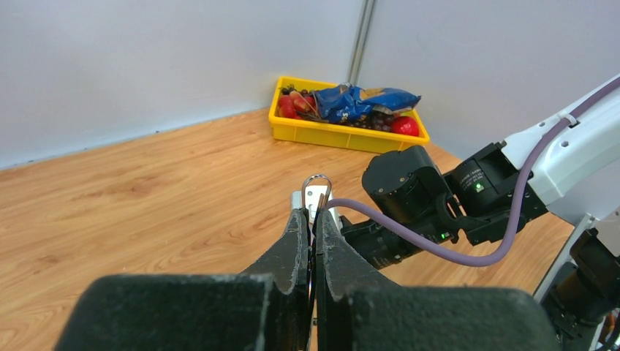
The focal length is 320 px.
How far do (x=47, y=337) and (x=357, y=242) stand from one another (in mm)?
366

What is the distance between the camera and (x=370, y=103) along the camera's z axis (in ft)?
2.379

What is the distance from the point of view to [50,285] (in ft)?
1.304

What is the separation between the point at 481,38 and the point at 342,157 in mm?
431

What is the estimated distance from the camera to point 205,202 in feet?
1.803

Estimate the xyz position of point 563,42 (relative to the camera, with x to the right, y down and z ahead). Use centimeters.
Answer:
(49.7, -27.4, 62.7)

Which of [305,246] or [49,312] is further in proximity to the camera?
[49,312]

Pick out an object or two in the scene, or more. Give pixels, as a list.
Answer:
- keyring [316, 186]

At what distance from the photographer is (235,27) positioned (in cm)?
70.6

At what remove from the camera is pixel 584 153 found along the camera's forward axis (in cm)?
26.9

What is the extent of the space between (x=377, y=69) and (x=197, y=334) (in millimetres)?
1036

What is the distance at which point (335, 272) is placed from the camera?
0.254ft

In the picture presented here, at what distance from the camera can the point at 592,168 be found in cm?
27.5

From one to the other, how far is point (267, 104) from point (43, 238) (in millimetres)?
590

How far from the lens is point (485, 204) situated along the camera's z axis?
11.54 inches

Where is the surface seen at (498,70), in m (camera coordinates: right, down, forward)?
(0.426, -0.252, 0.730)

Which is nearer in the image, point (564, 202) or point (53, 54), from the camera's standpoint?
point (53, 54)

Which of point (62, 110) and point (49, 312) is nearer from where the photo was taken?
point (49, 312)
